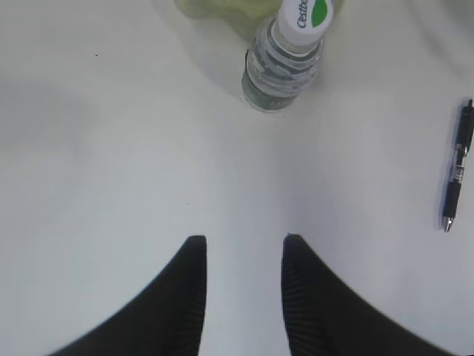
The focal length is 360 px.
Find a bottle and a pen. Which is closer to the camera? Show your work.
Bottle: pixel (284, 55), depth ≈ 25.6 cm
Pen: pixel (466, 124), depth ≈ 39.8 cm
Depths: 25.6 < 39.8
Closer: bottle
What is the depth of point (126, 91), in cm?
39.2
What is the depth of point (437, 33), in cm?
40.7
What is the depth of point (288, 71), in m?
0.27
